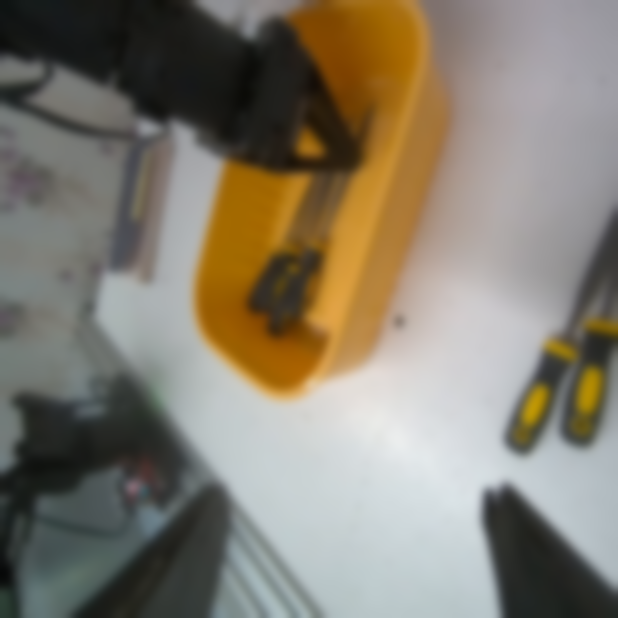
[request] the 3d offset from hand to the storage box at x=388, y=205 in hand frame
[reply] Right: 21 millimetres; up: 48 millimetres; forward: 138 millimetres
